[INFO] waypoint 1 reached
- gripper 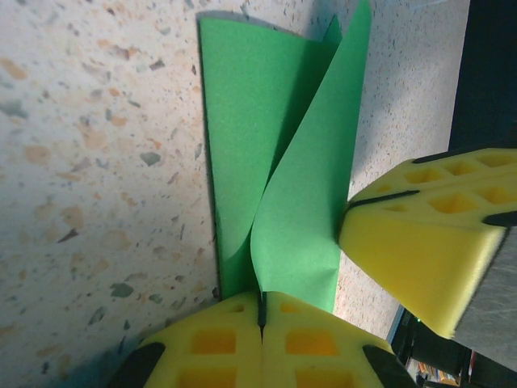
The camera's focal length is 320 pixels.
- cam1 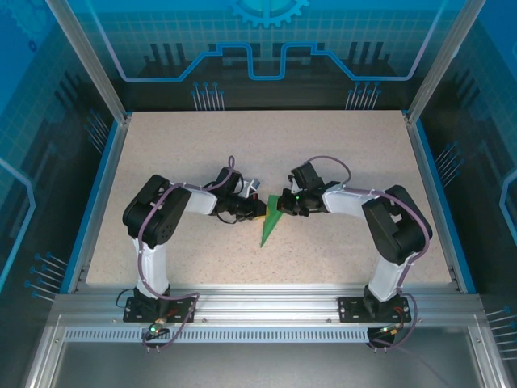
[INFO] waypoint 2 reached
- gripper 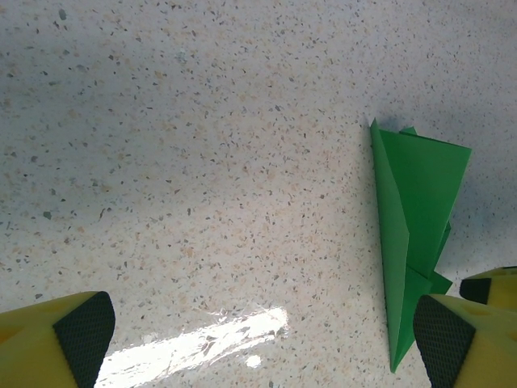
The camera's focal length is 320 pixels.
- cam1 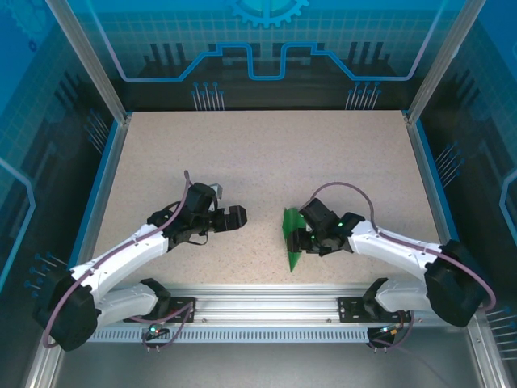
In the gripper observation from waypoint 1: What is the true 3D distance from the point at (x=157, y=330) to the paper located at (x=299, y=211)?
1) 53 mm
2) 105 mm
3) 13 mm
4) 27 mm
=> 1)
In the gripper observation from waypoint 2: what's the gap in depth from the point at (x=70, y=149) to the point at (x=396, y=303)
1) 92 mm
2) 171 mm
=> 1)
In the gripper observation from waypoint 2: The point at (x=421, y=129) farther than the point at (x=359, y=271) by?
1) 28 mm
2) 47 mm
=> 2)
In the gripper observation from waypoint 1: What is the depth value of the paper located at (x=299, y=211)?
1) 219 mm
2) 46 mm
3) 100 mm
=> 3)
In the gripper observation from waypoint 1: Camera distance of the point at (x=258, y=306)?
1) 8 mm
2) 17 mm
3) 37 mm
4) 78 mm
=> 4)
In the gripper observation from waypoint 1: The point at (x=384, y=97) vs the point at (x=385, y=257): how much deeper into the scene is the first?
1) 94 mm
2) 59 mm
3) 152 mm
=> 1)
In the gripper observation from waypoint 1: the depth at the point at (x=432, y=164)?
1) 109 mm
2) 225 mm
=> 1)
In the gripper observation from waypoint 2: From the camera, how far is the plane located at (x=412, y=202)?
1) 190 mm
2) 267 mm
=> 2)
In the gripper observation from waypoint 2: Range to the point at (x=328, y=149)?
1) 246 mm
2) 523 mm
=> 1)
